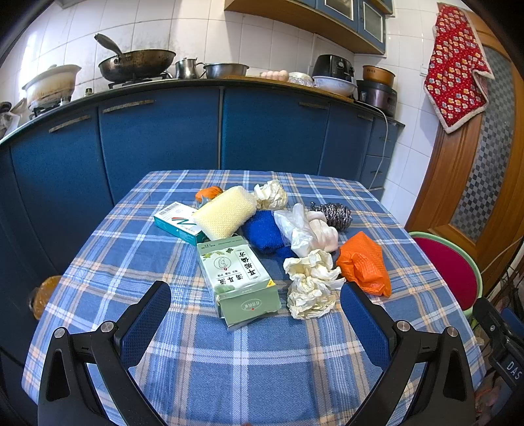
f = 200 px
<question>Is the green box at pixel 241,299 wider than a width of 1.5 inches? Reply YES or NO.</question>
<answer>YES.</answer>
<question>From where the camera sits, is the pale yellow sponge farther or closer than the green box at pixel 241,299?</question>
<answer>Farther.</answer>
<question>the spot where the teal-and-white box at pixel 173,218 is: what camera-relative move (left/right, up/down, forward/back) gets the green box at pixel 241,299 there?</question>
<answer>Left: 4.2 inches; up: 2.9 inches; forward: 4.2 inches.</answer>
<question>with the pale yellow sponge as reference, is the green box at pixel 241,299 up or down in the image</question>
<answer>Down.</answer>
